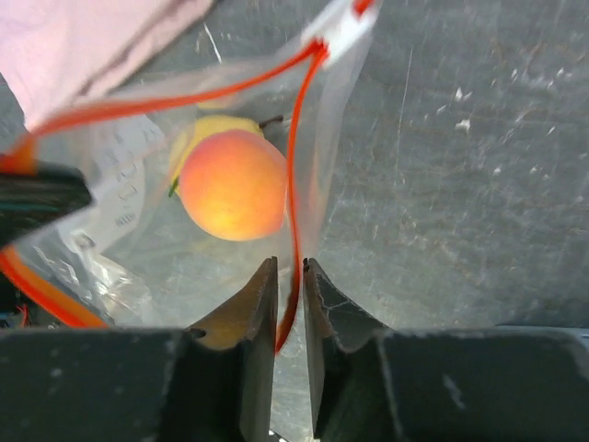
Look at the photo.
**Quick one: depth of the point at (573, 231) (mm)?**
281 millimeters

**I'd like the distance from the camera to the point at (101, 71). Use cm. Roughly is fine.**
36 centimeters

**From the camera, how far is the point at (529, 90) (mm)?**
278 millimeters

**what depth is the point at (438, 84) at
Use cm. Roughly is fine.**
29 centimeters

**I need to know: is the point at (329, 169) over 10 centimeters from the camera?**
yes

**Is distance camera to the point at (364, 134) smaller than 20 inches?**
yes

